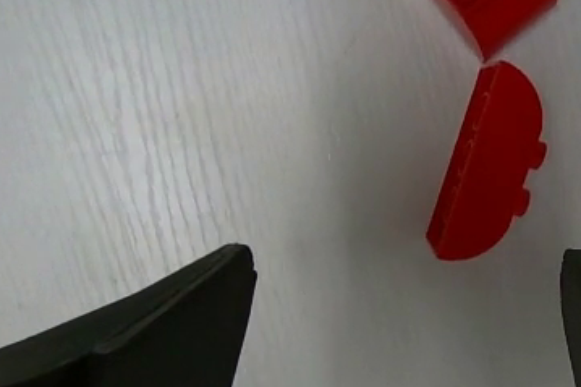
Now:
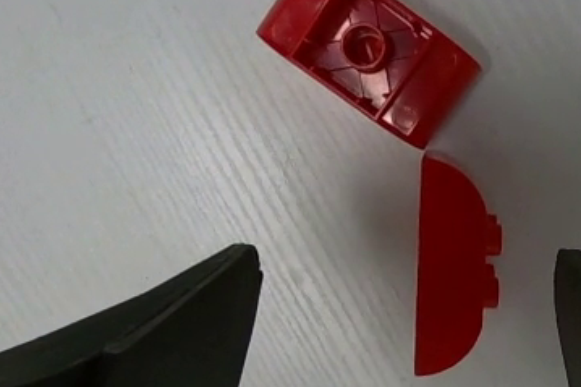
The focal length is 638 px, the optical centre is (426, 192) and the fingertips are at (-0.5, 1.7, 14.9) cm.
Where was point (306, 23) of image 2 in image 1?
out of view
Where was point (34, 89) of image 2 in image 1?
out of view
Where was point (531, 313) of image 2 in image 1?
[539, 237]
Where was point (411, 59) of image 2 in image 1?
out of view
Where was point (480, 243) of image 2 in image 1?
[526, 155]
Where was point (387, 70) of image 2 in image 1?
out of view
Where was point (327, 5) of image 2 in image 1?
out of view
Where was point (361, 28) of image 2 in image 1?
out of view
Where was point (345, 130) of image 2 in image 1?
[411, 24]
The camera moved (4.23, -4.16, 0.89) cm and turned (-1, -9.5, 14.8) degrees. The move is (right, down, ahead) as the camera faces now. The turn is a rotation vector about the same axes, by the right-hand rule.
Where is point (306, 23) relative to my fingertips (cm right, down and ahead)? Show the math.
Same point in image 1: out of view, so can't triangulate
Depth: about 18.0 cm
Right of the camera = (x - centre x) * depth / focal length = (306 - 426) * 18.0 / 638 = -3.4 cm
Down from the camera = (y - centre y) * depth / focal length = (23 - 192) * 18.0 / 638 = -4.8 cm
From the fingertips = (right, down, depth) - fingertips = (-3.4, -4.8, 18.0) - (-0.5, 1.7, 14.9) = (-2.9, -6.5, 3.1) cm
Between the fingers? no
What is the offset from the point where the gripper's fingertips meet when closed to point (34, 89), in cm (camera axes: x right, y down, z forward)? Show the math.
Same point in image 1: out of view, so can't triangulate
Depth: about 20.7 cm
Right of the camera: about -12.9 cm
Down from the camera: about -3.4 cm
From the fingertips = (right, down, depth) - fingertips = (-12.9, -3.4, 20.7) - (-0.5, 1.7, 14.9) = (-12.4, -5.1, 5.8) cm
Between the fingers? no
